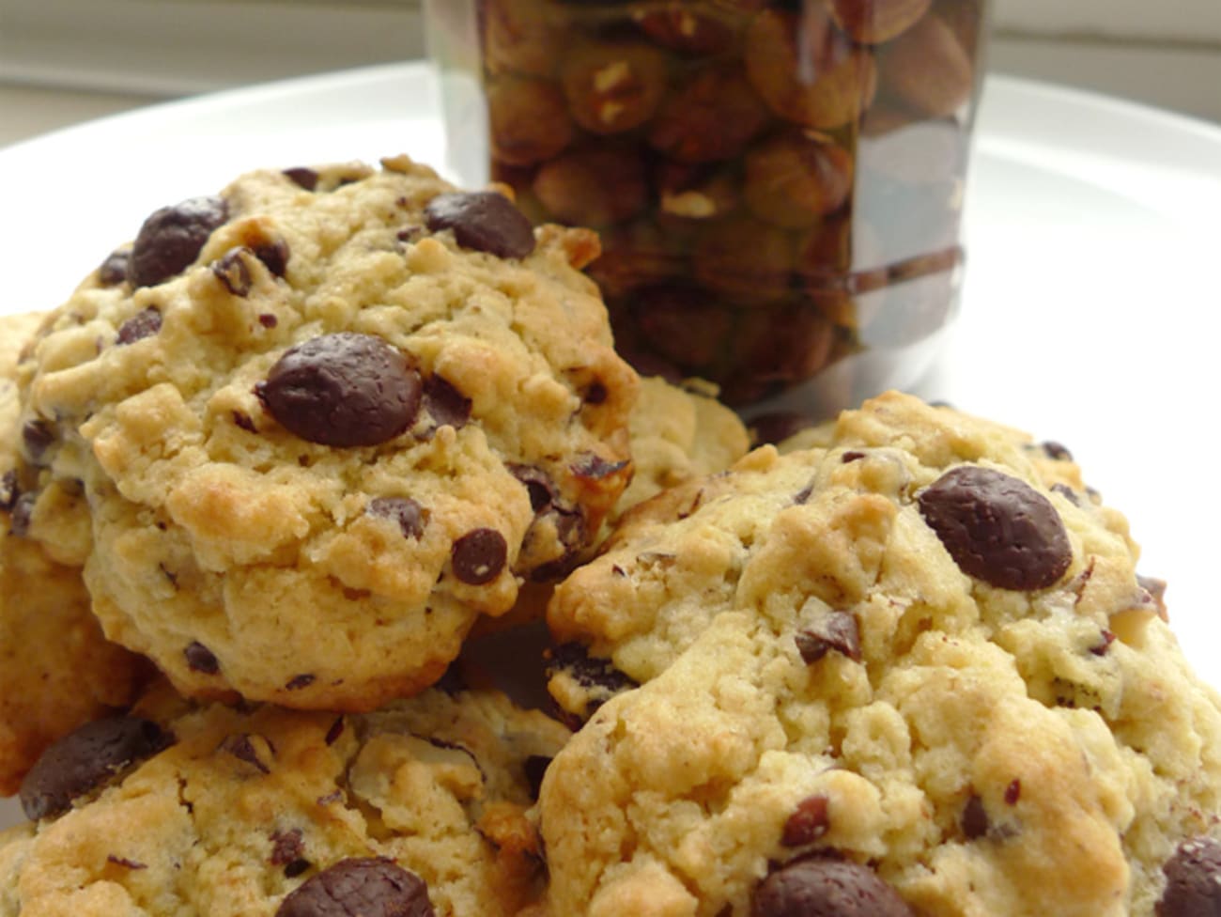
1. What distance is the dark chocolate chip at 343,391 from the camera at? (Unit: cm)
16.2 cm.
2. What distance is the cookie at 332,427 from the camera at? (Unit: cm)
16.2 cm.
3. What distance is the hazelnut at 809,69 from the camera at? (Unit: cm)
19.6 cm.
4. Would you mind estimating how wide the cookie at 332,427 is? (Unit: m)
0.047 m.
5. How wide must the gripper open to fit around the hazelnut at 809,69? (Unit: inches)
0.6 in.
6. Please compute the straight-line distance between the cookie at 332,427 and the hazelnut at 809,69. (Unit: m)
0.067 m.
